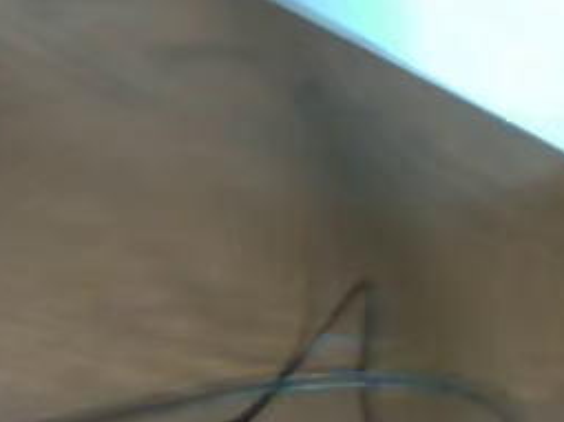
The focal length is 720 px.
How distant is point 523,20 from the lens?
0.68m

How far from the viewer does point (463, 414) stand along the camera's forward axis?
652mm

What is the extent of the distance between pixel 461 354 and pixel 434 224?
129 millimetres

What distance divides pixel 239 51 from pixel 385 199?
7.38 inches

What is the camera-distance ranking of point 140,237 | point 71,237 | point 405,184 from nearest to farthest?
1. point 71,237
2. point 140,237
3. point 405,184

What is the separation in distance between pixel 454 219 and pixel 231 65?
290mm

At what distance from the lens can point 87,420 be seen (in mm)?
423

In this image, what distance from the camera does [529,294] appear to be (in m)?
0.78

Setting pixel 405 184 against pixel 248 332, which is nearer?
pixel 248 332

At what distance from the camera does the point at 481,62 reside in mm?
750

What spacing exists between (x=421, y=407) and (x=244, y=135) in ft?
0.92

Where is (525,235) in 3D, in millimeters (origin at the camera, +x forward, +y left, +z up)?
(807, -283, -28)

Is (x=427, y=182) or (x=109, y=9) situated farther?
(x=427, y=182)

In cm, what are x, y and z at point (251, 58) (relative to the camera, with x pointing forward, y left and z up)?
(58.3, 2.3, 12.1)

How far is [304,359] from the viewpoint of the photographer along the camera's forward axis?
1.774ft

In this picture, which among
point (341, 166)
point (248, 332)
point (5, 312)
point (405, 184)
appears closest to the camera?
point (5, 312)

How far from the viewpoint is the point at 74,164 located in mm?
459

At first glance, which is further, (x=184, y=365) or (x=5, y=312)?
(x=184, y=365)

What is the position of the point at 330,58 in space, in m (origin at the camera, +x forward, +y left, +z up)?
(0.649, -0.045, 0.136)

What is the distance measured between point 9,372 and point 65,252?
0.07 metres

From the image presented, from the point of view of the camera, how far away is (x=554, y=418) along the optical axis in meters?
0.76

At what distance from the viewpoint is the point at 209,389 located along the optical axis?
0.48 metres

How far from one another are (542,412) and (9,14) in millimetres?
626
